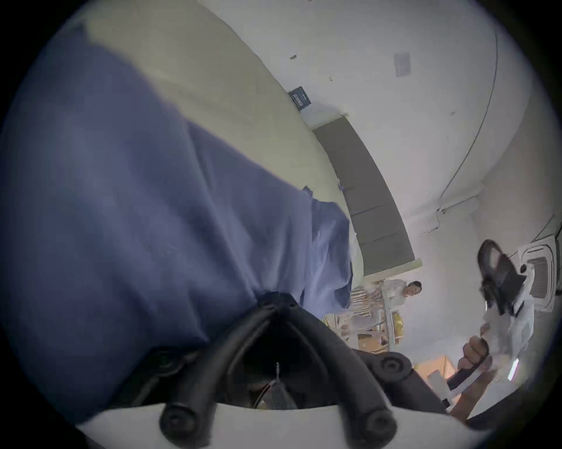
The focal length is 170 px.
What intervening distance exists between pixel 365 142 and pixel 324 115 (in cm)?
58.3

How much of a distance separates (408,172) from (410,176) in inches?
6.40

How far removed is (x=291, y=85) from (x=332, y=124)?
1.398 ft

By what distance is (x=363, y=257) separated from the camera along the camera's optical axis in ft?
2.499

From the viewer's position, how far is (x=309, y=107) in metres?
1.056

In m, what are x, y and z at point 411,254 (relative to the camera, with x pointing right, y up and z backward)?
(0.643, -0.147, -0.653)

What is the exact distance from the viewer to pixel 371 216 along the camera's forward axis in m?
0.795

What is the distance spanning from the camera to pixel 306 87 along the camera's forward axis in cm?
89.0

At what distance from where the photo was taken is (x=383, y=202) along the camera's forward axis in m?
0.789

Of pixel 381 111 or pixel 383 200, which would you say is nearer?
pixel 383 200

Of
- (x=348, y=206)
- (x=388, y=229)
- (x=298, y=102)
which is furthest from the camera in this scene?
(x=298, y=102)

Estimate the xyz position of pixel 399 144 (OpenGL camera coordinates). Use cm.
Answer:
(134.4, 92.5, -143.5)

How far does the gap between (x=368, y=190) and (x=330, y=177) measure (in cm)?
26.7

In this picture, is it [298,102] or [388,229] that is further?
[298,102]

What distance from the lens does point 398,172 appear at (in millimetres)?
1943

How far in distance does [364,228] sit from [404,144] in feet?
5.025

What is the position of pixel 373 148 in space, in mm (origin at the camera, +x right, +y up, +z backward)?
(989, 834, -1495)

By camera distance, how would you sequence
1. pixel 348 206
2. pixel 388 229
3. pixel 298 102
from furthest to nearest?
pixel 298 102 > pixel 348 206 > pixel 388 229

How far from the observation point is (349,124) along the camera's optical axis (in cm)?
102.6

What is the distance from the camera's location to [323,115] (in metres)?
1.127

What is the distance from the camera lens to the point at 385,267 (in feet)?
2.305

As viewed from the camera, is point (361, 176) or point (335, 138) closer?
point (361, 176)

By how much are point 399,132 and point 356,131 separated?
0.561 metres
